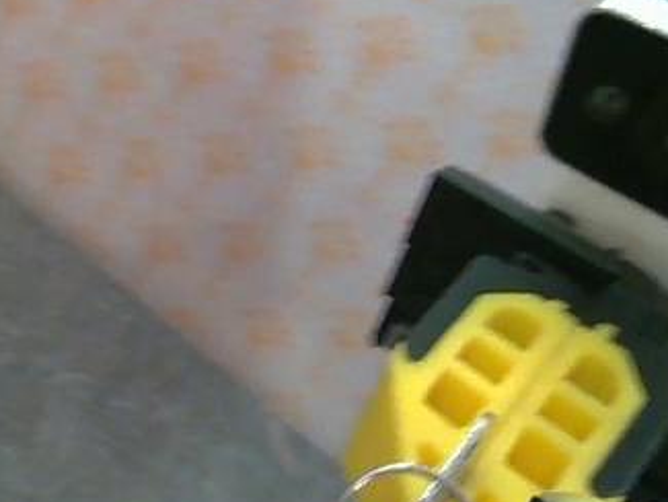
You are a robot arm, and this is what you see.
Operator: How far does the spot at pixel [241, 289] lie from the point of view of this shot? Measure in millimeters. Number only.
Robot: 846
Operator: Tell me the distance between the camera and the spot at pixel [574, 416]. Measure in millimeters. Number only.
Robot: 167
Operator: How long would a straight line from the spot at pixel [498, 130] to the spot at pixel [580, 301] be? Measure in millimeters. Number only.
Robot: 578
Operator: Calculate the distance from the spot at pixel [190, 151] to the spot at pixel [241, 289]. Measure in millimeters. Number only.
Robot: 153
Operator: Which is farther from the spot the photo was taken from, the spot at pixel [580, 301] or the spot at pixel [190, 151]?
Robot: spot at pixel [190, 151]
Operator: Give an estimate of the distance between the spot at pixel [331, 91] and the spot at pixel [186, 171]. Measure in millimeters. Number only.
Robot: 176
